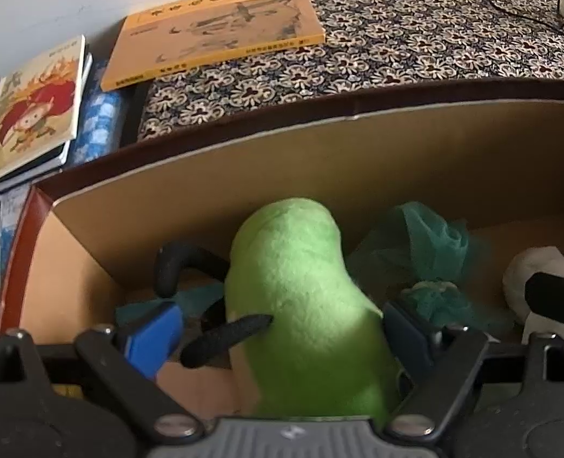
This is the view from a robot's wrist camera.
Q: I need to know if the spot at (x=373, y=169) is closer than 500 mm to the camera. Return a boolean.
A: true
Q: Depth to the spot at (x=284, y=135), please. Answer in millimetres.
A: roughly 175 mm
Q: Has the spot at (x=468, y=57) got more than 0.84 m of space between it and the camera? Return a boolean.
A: false
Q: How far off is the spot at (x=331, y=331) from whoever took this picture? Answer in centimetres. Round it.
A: roughly 13 cm
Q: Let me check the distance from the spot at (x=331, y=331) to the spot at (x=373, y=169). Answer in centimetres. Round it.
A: roughly 9 cm
